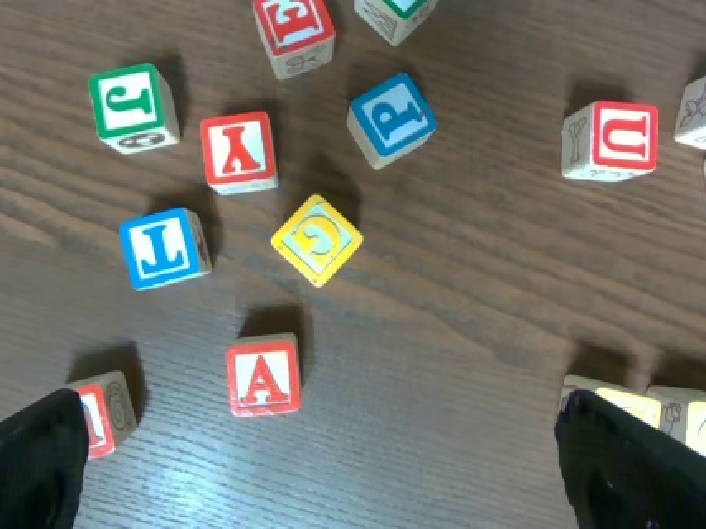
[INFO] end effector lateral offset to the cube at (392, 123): right 3.3 centimeters
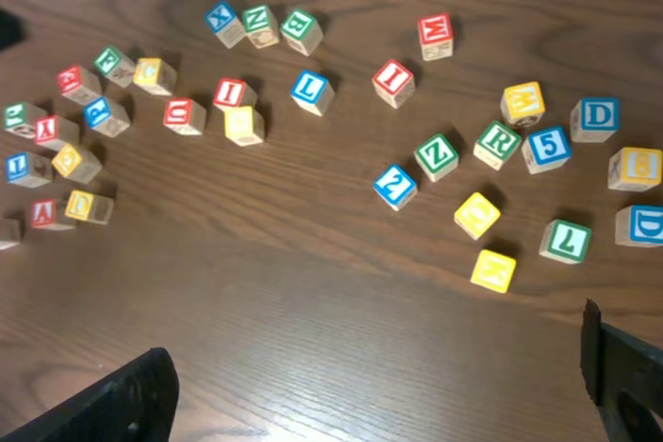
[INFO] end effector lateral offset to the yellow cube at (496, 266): right 11.1 centimeters
